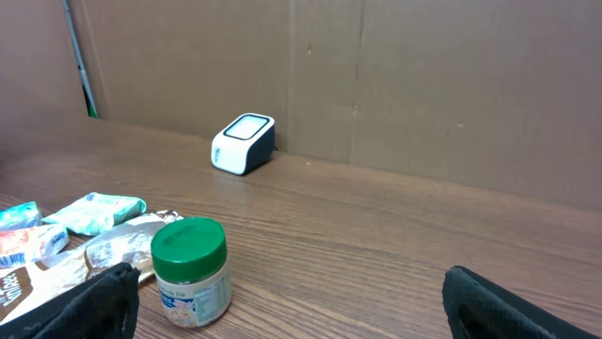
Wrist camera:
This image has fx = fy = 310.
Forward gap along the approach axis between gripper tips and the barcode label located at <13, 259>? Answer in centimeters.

19.0cm

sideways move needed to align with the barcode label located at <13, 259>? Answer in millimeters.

318mm to the left

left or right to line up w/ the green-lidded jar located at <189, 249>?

left

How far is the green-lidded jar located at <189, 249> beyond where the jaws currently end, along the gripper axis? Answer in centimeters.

13.9cm

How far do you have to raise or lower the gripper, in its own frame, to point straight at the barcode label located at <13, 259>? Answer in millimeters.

161mm down

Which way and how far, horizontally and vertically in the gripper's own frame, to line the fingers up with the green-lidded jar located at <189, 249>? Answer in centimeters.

9.6cm to the left, then 10.3cm down

